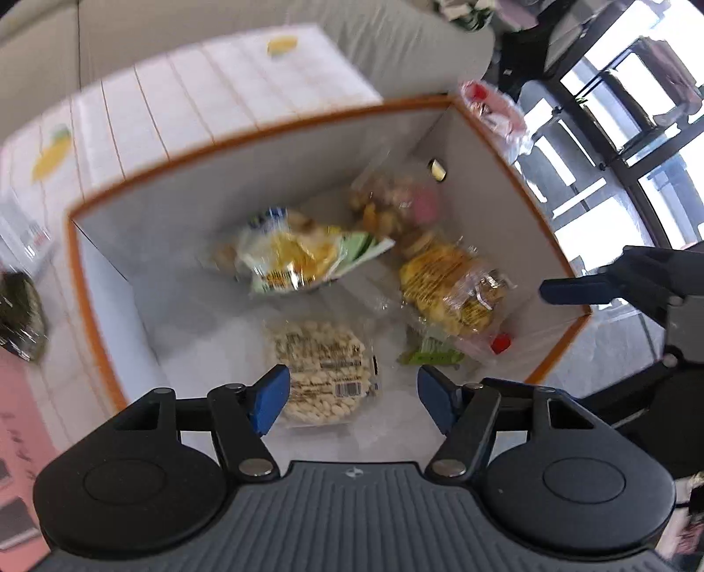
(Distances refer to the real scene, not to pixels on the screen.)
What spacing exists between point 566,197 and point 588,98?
2.152ft

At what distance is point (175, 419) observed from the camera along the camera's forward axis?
0.240 ft

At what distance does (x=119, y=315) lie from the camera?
0.17 metres

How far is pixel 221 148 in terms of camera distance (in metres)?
0.16

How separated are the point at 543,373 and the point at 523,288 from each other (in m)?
0.10

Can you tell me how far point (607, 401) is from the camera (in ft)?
0.33

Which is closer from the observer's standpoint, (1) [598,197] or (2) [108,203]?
(2) [108,203]

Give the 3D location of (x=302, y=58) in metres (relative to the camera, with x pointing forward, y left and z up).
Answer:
(0.357, 0.069, 0.320)

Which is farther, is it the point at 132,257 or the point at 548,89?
the point at 548,89

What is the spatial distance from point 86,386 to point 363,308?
244 millimetres

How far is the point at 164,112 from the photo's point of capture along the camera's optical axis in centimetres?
27.6

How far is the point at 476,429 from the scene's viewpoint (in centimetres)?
7.4

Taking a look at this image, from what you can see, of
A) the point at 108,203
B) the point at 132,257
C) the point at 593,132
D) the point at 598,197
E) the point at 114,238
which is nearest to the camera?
the point at 108,203

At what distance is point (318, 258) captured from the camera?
200 mm

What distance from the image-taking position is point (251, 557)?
1.44 inches

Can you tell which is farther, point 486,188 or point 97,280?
point 486,188

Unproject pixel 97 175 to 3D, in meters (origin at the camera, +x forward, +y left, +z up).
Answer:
(0.236, 0.254, 0.118)

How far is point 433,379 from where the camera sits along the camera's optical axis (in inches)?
4.80

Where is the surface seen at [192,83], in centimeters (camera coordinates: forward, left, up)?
(29.8, 19.2, 25.1)

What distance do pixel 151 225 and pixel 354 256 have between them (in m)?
0.14

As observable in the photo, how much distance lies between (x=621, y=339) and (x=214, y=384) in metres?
1.54

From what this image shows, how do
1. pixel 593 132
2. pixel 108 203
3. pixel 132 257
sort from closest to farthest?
pixel 108 203, pixel 132 257, pixel 593 132

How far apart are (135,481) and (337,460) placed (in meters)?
0.21
